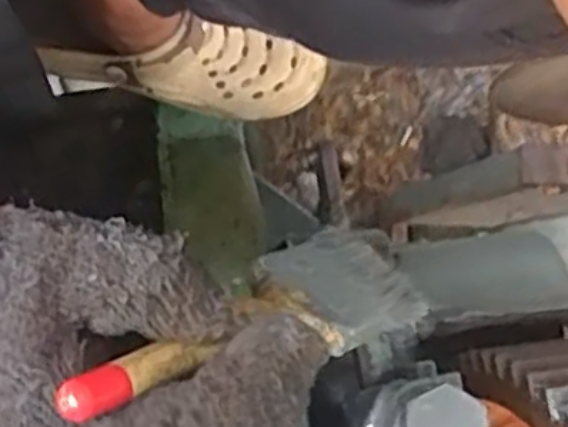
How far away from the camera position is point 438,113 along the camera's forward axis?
9.192 feet

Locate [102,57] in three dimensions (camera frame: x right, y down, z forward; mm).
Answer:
(-133, -114, 662)

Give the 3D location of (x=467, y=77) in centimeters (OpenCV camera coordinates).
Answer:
(53.1, -39.5, 274.9)

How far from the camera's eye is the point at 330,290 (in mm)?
352

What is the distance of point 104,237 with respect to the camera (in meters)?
0.239

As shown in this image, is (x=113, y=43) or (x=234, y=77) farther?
(x=234, y=77)

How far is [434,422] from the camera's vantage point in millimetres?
399

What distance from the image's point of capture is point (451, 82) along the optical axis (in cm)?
273.8

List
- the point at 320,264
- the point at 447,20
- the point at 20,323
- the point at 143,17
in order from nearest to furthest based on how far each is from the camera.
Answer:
the point at 20,323 < the point at 320,264 < the point at 447,20 < the point at 143,17

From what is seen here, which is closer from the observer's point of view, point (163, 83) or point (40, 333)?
point (40, 333)

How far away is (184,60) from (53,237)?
17.65 inches

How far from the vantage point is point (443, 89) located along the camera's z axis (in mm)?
2771

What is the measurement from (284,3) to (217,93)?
0.731ft

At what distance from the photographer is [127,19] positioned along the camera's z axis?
615 millimetres

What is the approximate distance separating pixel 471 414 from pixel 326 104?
245.3 cm

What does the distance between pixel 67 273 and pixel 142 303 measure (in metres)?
0.021

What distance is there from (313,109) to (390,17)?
2380 mm

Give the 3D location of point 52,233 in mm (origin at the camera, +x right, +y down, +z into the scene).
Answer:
(-61, 5, 236)

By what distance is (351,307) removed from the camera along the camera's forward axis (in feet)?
1.146

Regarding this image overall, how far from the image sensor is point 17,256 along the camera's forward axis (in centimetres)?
23.3

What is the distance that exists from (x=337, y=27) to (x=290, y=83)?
0.798ft

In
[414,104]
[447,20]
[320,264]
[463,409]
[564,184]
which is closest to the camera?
[320,264]

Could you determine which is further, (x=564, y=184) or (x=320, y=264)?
(x=564, y=184)
